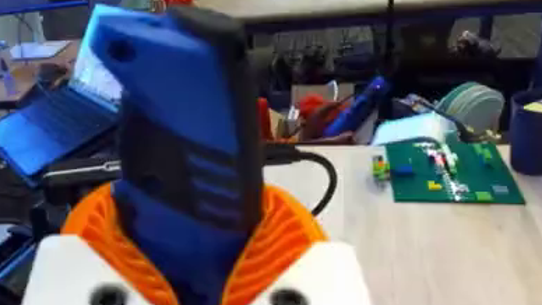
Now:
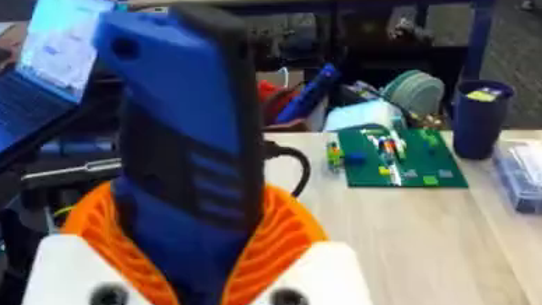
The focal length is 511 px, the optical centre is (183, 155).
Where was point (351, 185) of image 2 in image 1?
[397, 200]
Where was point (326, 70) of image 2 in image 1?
[375, 83]
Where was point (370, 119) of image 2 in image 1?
[421, 132]
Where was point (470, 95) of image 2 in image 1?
[526, 107]
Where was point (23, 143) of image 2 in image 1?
[72, 153]
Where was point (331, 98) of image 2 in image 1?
[381, 111]
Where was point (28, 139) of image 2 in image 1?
[77, 149]
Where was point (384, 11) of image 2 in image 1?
[446, 23]
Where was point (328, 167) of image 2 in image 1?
[373, 180]
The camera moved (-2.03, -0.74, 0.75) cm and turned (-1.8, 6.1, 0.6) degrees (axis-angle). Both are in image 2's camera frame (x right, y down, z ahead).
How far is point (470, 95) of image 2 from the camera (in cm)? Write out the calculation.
Match in image 1: (526, 107)
Lens distortion: small
Corrected for the turn = (526, 107) rotated by (1.8, -6.1, -0.6) degrees = (453, 91)
Parallax in x = 453 - 470 = -17 px
Pixels from centre = 453 - 183 = 270 px
Depth = (focal length * move right - pixels from centre * move ahead) / parallax = (511 * (-2.03) - 270 * 0.75) / (-17) = (-1037.33 - 202.5) / (-17) = -1239.83 / (-17) = 72.9 cm
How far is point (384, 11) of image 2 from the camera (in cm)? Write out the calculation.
Match in image 1: (446, 23)
Lens distortion: small
Corrected for the turn = (446, 23) rotated by (1.8, -6.1, -0.6) degrees = (381, 10)
Parallax in x = 381 - 384 = -3 px, too small to triangulate
Depth by eye: about 247.6 cm
